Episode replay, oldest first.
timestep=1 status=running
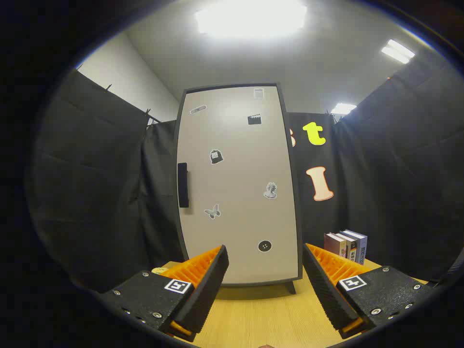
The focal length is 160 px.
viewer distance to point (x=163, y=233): 104.4 centimetres
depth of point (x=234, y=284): 38.4 centimetres
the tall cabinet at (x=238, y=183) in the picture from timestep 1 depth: 44.6 centimetres
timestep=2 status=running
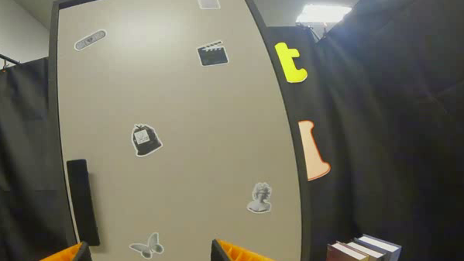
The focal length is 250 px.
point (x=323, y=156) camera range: 110.6 centimetres
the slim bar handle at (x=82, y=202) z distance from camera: 28.8 centimetres
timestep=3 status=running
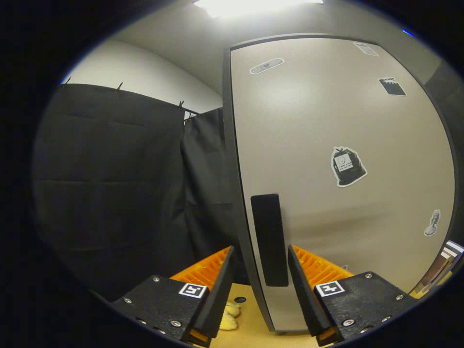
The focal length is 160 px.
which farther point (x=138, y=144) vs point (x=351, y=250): point (x=138, y=144)
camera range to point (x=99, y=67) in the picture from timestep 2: 34.4 centimetres
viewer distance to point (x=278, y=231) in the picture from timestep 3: 16.2 centimetres
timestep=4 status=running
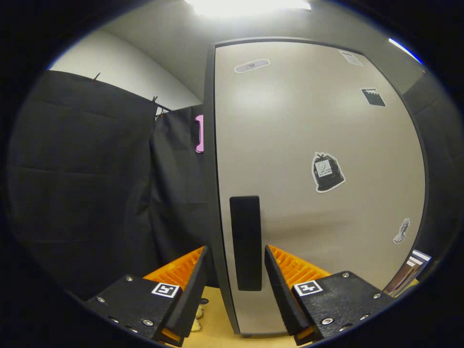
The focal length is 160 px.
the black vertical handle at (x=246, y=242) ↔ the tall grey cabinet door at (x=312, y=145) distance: 15.1 centimetres
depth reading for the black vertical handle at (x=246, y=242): 16.6 centimetres
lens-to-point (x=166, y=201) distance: 88.1 centimetres
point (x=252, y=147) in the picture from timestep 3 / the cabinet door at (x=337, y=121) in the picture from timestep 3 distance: 11.5 centimetres
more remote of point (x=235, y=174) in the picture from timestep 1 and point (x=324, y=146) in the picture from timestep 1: point (x=324, y=146) in the picture from timestep 1
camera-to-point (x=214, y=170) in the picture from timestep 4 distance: 19.3 centimetres
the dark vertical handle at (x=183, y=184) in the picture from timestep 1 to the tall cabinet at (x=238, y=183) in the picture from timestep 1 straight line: 16.0 centimetres
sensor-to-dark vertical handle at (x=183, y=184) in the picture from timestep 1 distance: 44.9 centimetres
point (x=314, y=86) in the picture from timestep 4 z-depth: 17.2 centimetres
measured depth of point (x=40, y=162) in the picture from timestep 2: 82.5 centimetres
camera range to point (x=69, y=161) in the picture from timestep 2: 29.0 centimetres
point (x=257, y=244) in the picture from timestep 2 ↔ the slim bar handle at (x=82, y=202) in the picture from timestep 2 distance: 26.2 centimetres
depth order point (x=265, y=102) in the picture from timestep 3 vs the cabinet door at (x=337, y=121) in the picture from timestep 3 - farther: point (x=265, y=102) in the picture from timestep 3
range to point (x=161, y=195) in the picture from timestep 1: 110.9 centimetres
